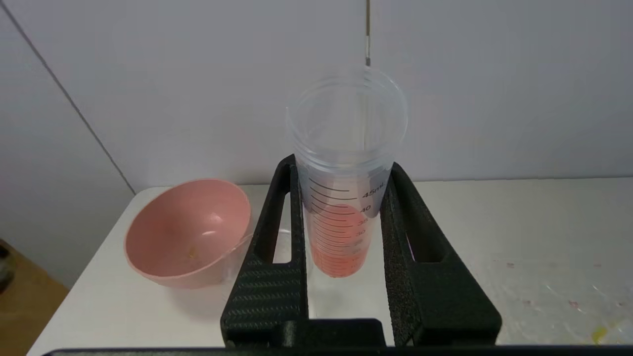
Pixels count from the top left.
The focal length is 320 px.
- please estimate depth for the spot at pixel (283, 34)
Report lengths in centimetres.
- Depth: 35 cm.
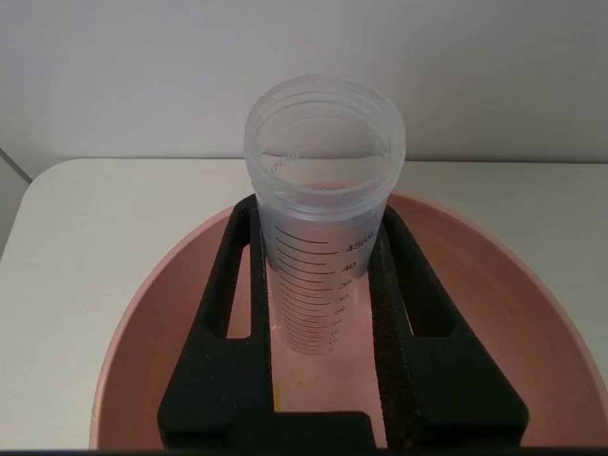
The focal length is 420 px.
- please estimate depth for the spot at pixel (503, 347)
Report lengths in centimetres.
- Depth: 16 cm.
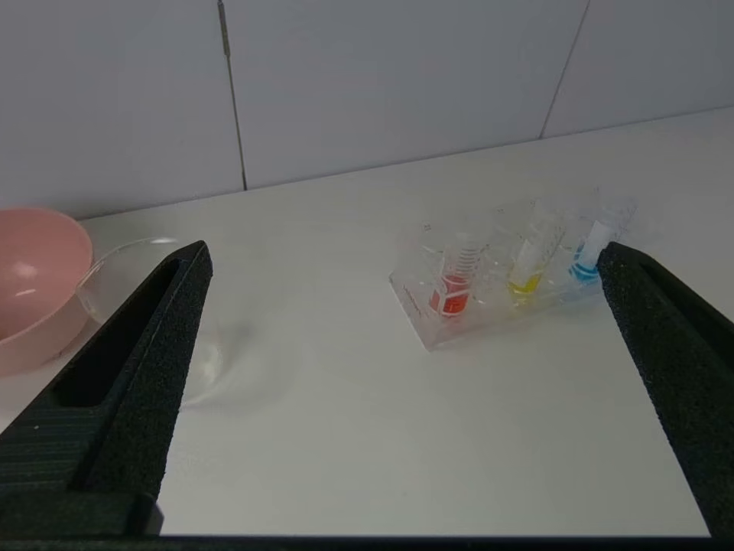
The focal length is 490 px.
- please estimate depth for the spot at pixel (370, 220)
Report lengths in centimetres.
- Depth: 53 cm.
